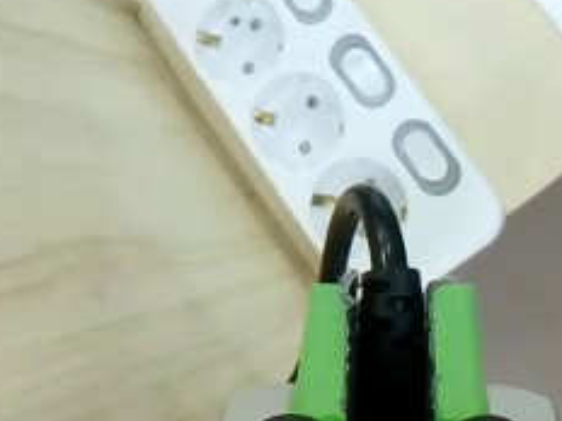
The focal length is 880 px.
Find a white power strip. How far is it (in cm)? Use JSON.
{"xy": [294, 66], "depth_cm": 35.0}
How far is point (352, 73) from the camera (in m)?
0.344
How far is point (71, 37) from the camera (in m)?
0.311
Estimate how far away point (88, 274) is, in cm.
21.1
